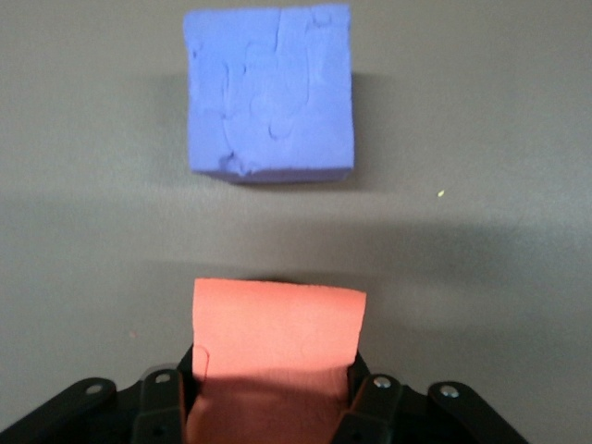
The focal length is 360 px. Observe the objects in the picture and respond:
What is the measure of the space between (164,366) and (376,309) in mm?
122

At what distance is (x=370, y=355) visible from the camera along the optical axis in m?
0.19

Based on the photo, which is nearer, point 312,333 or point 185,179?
point 312,333

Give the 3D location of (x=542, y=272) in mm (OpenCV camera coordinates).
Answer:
(127, 24, 185)

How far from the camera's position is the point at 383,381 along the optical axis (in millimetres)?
115

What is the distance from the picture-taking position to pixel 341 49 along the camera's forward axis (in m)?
0.13

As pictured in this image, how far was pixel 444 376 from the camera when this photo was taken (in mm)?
191

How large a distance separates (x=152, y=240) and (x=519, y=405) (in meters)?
0.22

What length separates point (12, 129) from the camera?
19.7cm

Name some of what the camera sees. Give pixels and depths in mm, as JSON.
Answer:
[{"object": "purple-blue cube", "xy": [270, 92], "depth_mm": 132}, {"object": "orange block", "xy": [278, 324], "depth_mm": 127}]

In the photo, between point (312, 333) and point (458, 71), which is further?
point (458, 71)

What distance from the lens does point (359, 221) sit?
190mm

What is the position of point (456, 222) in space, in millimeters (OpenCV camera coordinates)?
(82, -2, 187)

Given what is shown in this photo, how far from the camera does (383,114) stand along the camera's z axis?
0.612 ft

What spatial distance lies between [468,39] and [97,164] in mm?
208

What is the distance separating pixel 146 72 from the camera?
19.2cm

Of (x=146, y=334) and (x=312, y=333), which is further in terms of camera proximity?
(x=146, y=334)

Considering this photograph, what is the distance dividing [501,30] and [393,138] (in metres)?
0.08
